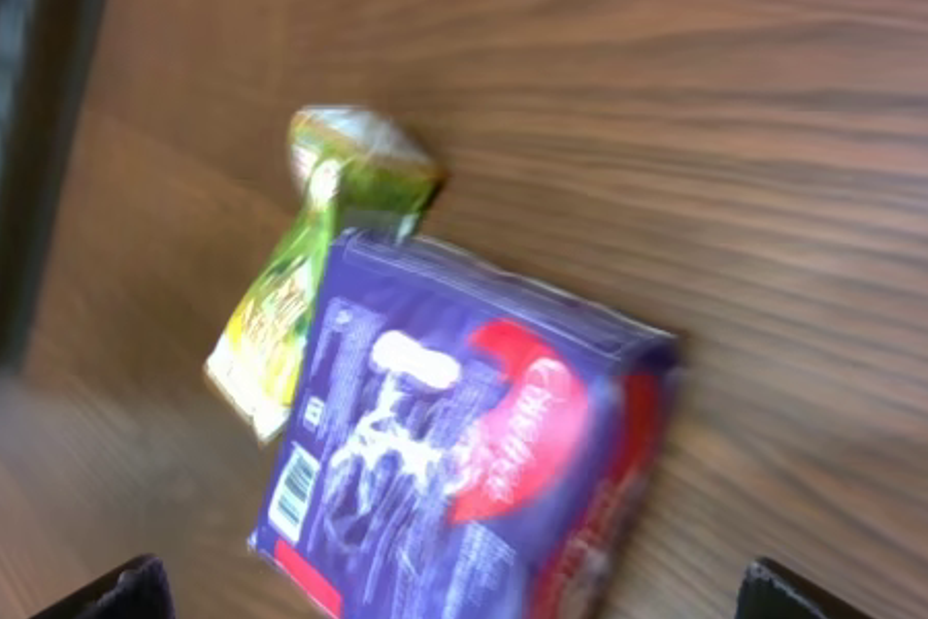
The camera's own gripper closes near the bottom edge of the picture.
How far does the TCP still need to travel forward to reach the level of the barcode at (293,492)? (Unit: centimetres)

12.0 centimetres.

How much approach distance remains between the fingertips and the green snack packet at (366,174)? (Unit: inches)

6.8 inches.

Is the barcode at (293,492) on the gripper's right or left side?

Left.

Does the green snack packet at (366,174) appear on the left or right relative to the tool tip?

Left.

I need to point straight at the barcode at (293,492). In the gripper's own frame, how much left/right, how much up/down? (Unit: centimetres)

Left: 5.5 centimetres; down: 7.2 centimetres.

